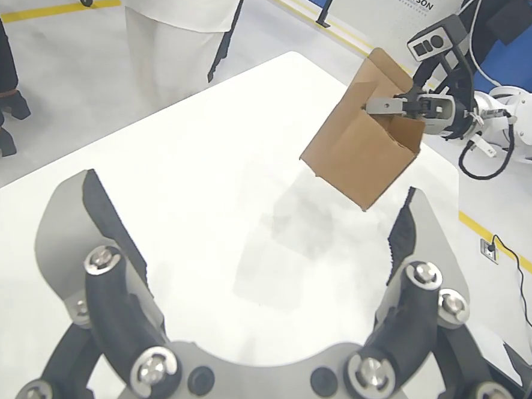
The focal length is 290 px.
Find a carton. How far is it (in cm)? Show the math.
Location: (361, 151)
Edges: (337, 104), (414, 159)
Apparent span = sqrt((414 - 337)**2 + (159 - 104)**2) = 95 px
Physical span ~ 10.4 cm
Distance = focal length * physical span / apparent span = 290 * 10.4 / 95 = 31.7 cm
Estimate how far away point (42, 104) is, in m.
1.170
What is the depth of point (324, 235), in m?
0.451
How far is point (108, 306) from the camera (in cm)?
6.7
